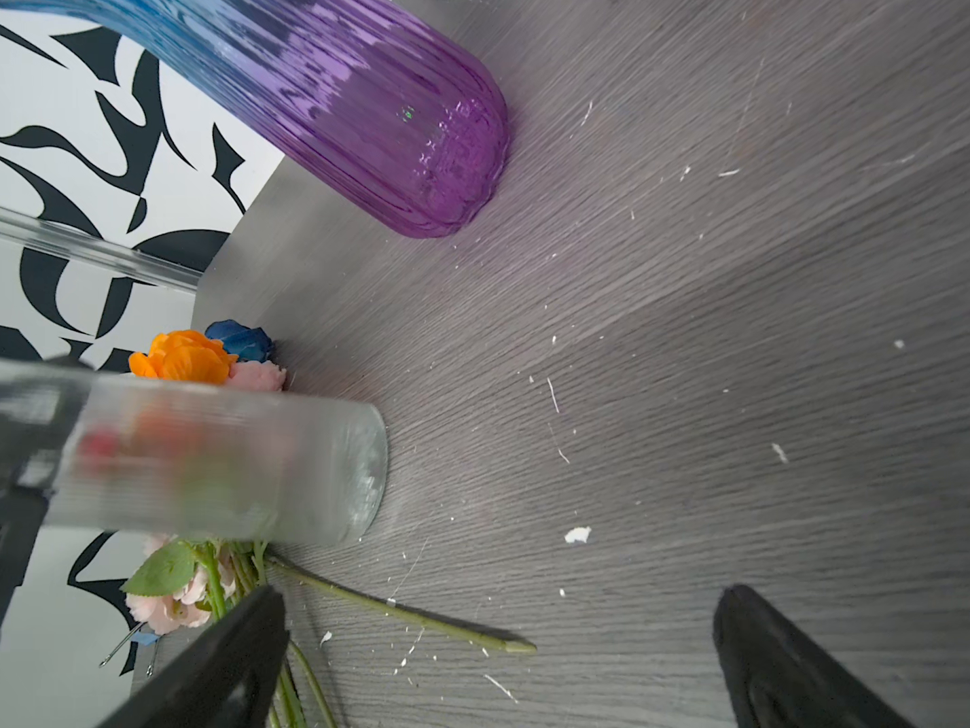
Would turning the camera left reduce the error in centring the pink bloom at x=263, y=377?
Yes.
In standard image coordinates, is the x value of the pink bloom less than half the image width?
Yes.
